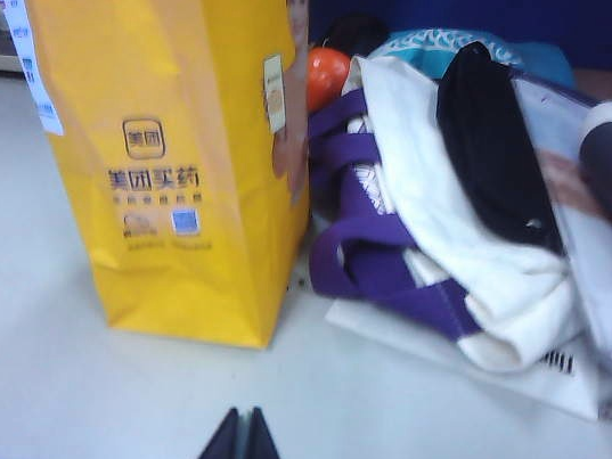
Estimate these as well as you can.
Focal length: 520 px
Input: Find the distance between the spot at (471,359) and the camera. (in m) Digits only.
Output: 0.290
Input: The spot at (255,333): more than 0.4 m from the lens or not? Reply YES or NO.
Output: NO.
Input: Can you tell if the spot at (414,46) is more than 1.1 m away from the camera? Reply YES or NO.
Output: NO.
